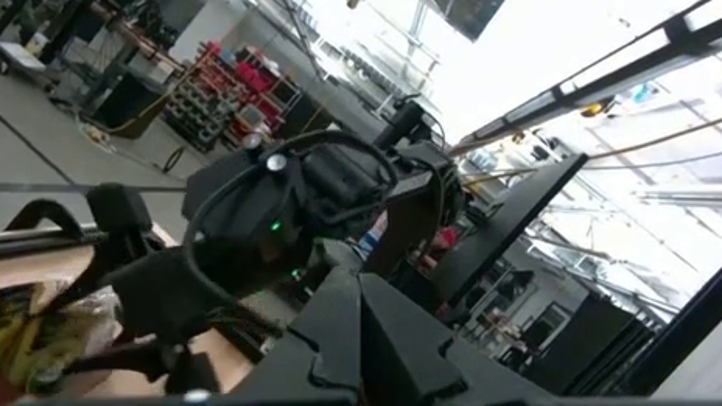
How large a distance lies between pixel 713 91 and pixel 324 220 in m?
3.209

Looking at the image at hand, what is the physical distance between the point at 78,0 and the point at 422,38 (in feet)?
8.441

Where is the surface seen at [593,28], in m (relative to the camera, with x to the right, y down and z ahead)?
(1.280, -0.966, 2.909)

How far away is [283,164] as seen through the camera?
33.0 centimetres

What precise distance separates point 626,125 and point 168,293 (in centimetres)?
387.7

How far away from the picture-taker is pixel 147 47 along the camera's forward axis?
3.572m

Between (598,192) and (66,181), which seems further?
(598,192)

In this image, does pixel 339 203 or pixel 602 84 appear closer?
pixel 339 203

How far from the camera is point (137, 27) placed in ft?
11.693

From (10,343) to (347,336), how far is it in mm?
386

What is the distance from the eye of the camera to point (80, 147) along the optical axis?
302.1cm

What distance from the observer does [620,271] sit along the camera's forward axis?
4.012 metres

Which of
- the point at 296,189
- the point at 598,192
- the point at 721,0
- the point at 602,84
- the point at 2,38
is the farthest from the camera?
the point at 598,192

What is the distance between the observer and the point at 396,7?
161.87 inches

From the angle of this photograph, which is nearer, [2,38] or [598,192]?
[2,38]

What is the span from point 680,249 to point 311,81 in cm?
301.8

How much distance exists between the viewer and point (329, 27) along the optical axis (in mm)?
4120

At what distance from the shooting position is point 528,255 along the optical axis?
13.430 feet

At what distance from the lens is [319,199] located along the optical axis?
0.357 metres

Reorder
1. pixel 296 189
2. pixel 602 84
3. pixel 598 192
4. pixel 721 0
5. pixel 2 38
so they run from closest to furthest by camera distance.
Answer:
pixel 296 189 → pixel 721 0 → pixel 602 84 → pixel 2 38 → pixel 598 192

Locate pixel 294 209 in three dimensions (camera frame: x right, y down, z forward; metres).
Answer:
(-0.045, 0.004, 0.338)

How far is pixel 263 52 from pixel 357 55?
2.528ft

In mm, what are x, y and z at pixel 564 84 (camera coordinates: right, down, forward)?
(1041, -612, 2705)
